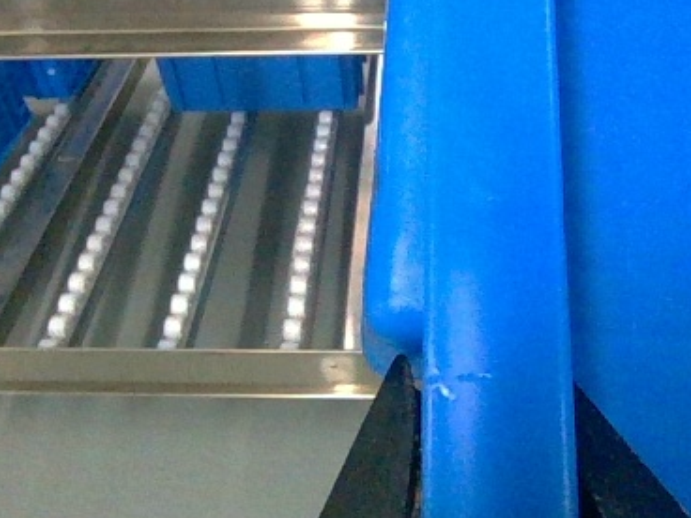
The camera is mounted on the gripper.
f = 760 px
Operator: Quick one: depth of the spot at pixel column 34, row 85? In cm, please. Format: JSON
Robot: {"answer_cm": 135.7}
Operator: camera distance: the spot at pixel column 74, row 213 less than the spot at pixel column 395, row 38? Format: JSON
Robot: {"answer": false}
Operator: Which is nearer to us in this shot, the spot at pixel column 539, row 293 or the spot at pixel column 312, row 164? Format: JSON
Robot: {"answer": "spot at pixel column 539, row 293"}
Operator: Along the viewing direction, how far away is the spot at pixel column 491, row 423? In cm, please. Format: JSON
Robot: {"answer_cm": 7.5}
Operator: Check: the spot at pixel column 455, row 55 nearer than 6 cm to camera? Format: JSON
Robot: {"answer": false}
